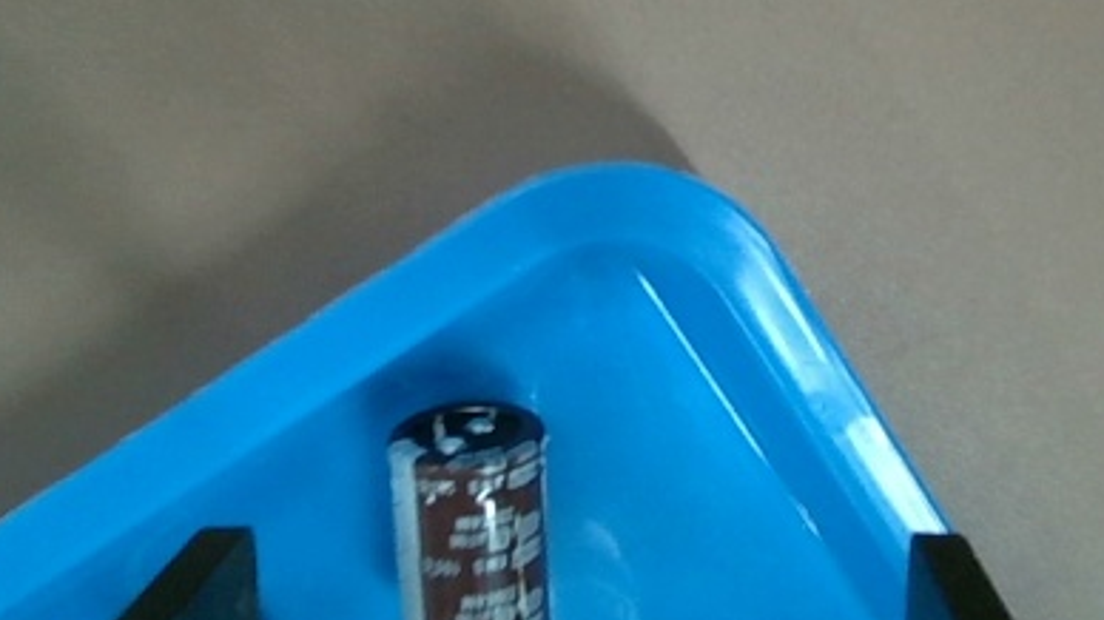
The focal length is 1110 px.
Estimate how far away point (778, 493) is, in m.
0.24
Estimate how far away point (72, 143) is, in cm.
20.9
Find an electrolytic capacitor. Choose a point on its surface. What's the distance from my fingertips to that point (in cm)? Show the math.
Where the fingertips would meet: pixel (582, 591), depth ≈ 16.4 cm
Electrolytic capacitor: pixel (462, 459), depth ≈ 20.2 cm
Ahead = object depth − fingertip depth = 20.2 − 16.4 = 3.8 cm
Right of the fingertips ≈ -2.5 cm
Down from the fingertips ≈ -1.0 cm
Distance = √(ahead² + right² + down²) = √(3.8² + (-2.5)² + (-1.0)²) = 4.7 cm
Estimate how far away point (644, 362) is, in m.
0.23
